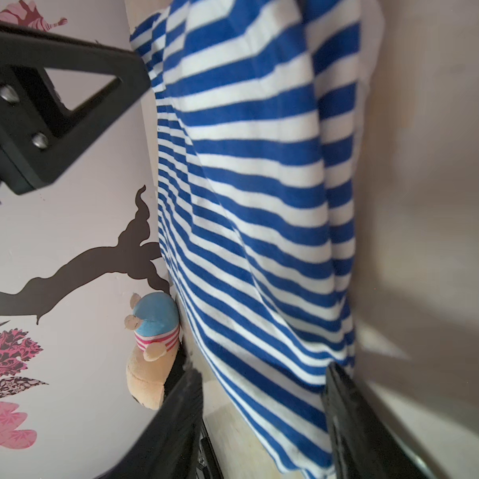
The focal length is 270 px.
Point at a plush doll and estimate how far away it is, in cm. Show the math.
Location: (152, 321)
Edges: (132, 351), (178, 349)
Span in pixels = sqrt((178 - 132)^2 + (351 - 349)^2) = 46 px
Actual span: about 7.4 cm
Depth = focal length * actual span / span in pixels = 270 * 7.4 / 46 = 43.4 cm
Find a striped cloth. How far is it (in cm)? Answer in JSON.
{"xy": [251, 65], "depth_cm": 6.9}
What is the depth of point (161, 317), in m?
0.430
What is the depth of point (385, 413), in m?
0.081
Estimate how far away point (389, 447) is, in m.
0.063
